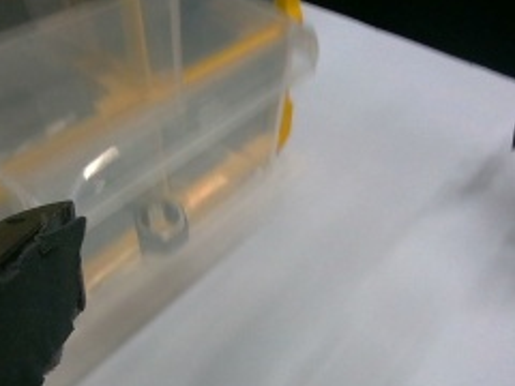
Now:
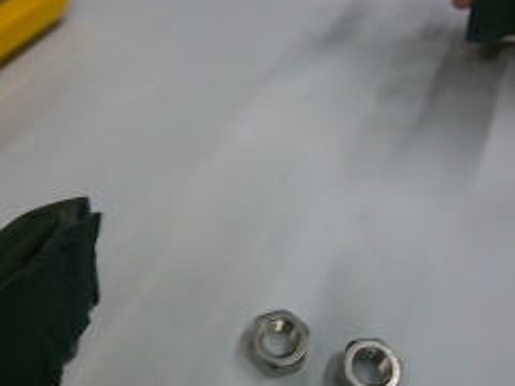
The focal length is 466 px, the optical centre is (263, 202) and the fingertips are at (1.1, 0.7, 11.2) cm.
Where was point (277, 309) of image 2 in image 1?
out of view
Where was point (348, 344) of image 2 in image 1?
out of view
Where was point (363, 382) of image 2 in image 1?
out of view
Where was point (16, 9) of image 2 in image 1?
[261, 146]
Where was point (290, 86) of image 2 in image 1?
[437, 224]
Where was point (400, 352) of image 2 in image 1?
out of view
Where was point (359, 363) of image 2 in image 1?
out of view
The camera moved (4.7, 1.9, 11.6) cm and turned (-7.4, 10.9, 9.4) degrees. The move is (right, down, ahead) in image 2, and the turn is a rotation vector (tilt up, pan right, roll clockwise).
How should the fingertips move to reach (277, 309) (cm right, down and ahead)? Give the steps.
Match in image 1: out of view, so can't triangulate
Depth ≈ 18.6 cm
Right of the camera = (x − centre x) × depth ÷ focal length = (277 − 263) × 18.6 ÷ 466 = 0.6 cm
Down from the camera = (y − centre y) × depth ÷ focal length = (309 − 202) × 18.6 ÷ 466 = 4.3 cm
Offset = (right, down, depth) − fingertips = (0.6, 4.3, 18.6) − (1.1, 0.7, 11.2) = (-0.5, 3.6, 7.4) cm
Would closing now pinch that exact spot? no
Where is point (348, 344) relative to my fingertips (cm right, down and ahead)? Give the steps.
Match in image 1: out of view, so can't triangulate
Depth ≈ 17.1 cm
Right of the camera = (x − centre x) × depth ÷ focal length = (348 − 263) × 17.1 ÷ 466 = 3.1 cm
Down from the camera = (y − centre y) × depth ÷ focal length = (344 − 202) × 17.1 ÷ 466 = 5.2 cm
Offset = (right, down, depth) − fingertips = (3.1, 5.2, 17.1) − (1.1, 0.7, 11.2) = (2.0, 4.5, 5.9) cm
Would closing now pinch that exact spot? no
